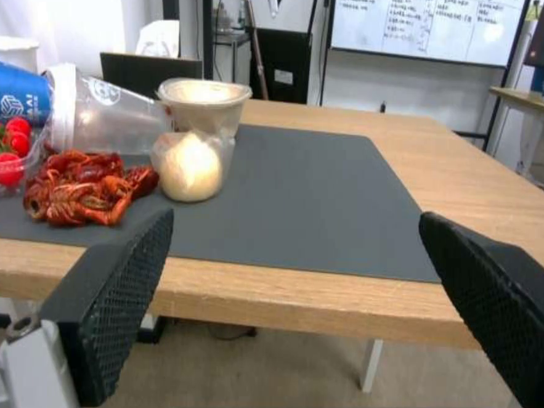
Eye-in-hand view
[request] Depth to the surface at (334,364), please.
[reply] 113.5 centimeters
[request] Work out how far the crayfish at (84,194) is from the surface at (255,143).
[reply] 29.9 centimeters
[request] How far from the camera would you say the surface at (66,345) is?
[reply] 6.8 centimeters
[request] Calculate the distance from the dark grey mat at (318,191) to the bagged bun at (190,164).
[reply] 16.3 centimeters
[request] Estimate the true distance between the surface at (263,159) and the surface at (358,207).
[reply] 17.2 centimeters
